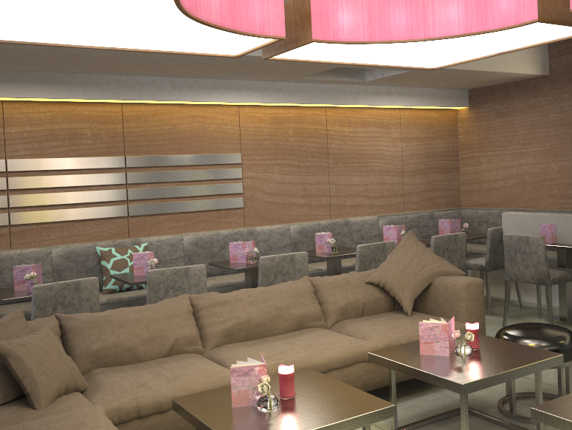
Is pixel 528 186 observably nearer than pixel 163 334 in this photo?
No

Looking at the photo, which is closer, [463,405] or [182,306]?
[463,405]

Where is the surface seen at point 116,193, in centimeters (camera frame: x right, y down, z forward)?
(-140, -18, 549)

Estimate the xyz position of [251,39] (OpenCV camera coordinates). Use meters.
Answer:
(-0.15, -0.76, 2.80)

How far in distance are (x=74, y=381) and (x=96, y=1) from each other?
1.72 meters

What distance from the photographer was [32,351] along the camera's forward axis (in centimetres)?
289

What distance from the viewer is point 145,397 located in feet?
9.62

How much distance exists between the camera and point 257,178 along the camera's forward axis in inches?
242

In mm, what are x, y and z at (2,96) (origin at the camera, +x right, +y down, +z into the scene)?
(-2075, -872, 4877)

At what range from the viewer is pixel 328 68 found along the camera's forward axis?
534 centimetres

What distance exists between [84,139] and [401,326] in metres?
3.06

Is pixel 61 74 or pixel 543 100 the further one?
pixel 543 100

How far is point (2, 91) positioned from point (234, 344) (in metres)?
2.72

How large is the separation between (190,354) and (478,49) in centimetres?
218

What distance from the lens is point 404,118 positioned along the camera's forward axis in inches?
276

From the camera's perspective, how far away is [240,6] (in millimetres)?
2627

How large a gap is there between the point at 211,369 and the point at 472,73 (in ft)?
13.3

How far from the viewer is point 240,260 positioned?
5.09 m

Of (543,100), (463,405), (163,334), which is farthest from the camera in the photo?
(543,100)

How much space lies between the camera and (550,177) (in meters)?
6.37

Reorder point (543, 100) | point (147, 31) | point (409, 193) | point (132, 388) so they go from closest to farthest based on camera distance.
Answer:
1. point (147, 31)
2. point (132, 388)
3. point (543, 100)
4. point (409, 193)

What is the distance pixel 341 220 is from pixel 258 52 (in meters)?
2.27

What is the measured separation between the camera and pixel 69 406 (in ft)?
9.24
